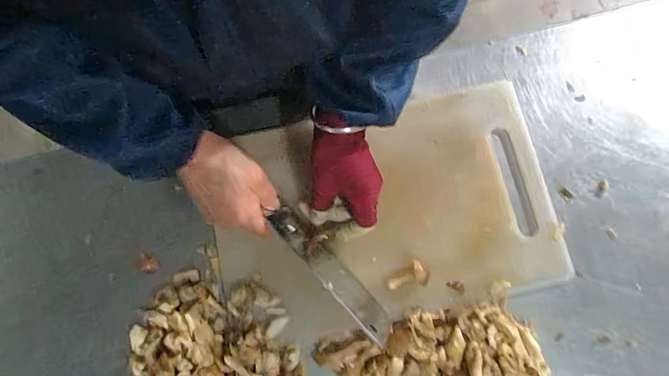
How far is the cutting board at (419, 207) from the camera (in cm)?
48.4
